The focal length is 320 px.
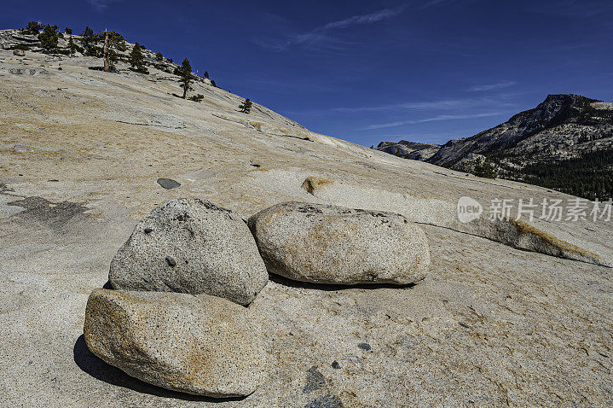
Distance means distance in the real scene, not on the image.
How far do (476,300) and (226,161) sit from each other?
595 inches

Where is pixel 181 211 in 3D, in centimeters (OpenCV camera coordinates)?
(-251, 15, 636)

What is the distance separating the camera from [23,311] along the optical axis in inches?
233

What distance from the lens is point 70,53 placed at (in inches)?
3106

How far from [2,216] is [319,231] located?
10.7 m

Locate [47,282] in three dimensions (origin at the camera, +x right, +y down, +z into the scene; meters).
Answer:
(-5.72, 1.75, 6.96)

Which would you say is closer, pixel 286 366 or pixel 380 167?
pixel 286 366

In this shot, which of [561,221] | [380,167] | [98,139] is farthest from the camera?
[380,167]

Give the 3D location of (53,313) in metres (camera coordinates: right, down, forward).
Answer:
(-4.83, 2.09, 6.00)

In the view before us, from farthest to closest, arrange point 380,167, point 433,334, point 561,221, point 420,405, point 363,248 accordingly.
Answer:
point 380,167, point 561,221, point 363,248, point 433,334, point 420,405

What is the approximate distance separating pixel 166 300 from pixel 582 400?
6.70 metres

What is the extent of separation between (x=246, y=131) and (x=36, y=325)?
27.7 metres

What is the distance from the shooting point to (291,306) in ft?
23.1

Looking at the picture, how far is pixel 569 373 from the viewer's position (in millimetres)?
5512

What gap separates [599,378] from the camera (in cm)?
545

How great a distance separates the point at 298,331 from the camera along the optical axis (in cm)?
624

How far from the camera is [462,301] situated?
7668 mm

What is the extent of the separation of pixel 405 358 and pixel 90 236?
372 inches

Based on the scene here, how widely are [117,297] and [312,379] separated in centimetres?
323

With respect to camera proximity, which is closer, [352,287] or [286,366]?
[286,366]

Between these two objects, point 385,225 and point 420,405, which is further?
point 385,225

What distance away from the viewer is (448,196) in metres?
16.2

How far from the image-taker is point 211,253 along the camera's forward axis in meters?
6.08
